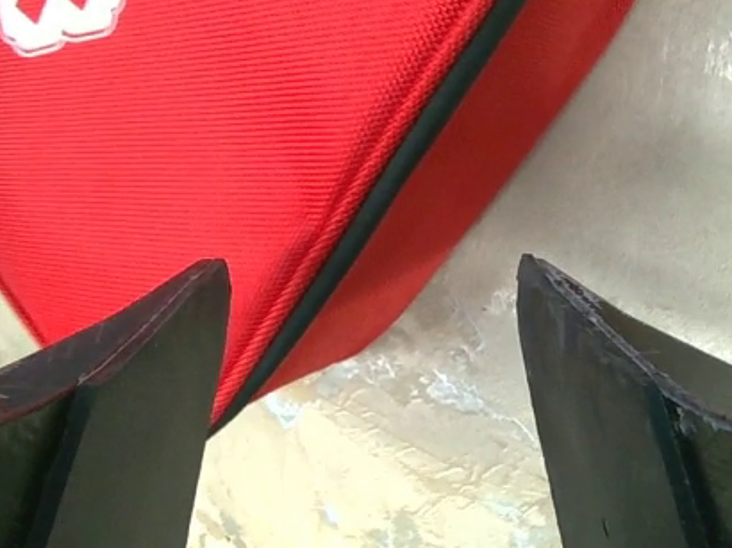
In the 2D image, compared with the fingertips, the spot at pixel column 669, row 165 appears higher.
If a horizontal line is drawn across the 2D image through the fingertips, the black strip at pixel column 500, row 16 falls above it.
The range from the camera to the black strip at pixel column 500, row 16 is 15 centimetres.
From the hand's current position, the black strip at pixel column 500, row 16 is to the right.
